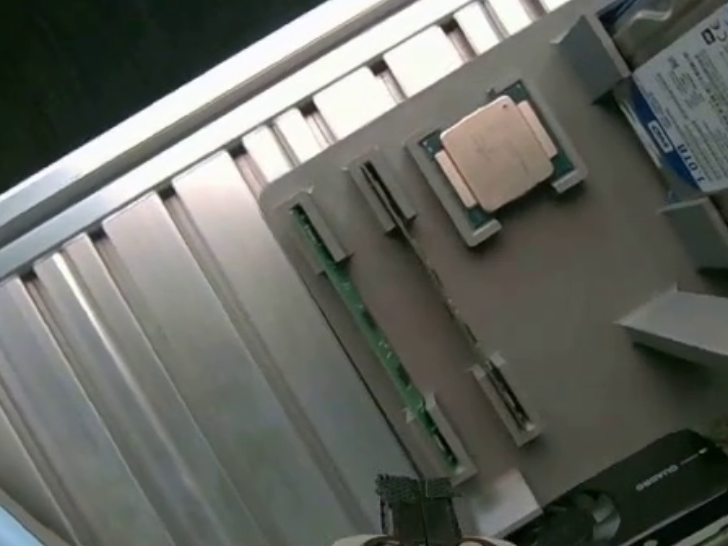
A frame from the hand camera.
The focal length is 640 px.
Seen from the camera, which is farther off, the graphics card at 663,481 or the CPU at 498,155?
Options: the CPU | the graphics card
the CPU
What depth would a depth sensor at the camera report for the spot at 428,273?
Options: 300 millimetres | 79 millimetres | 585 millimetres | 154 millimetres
300 millimetres
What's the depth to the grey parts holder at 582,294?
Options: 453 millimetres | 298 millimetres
298 millimetres
